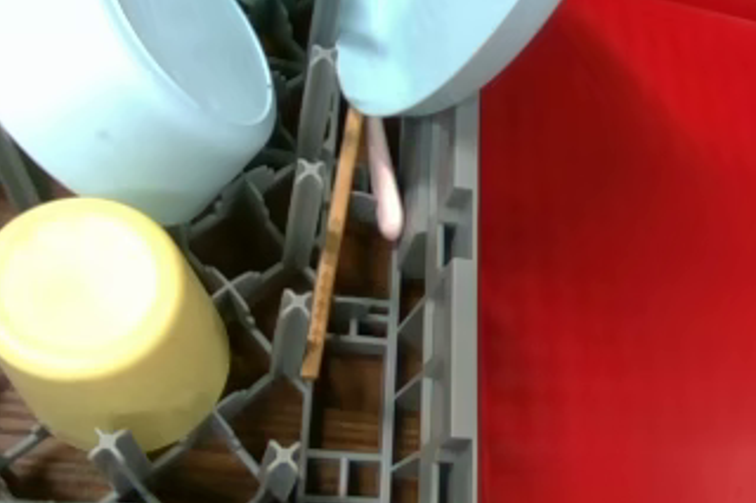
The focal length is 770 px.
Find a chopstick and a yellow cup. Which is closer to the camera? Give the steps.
Chopstick: at (346, 180), depth ≈ 34.4 cm
Yellow cup: at (100, 327), depth ≈ 21.6 cm
Comparison: 21.6 < 34.4
Closer: yellow cup
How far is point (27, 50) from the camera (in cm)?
23.8
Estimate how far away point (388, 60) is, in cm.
35.7
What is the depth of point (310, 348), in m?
0.316
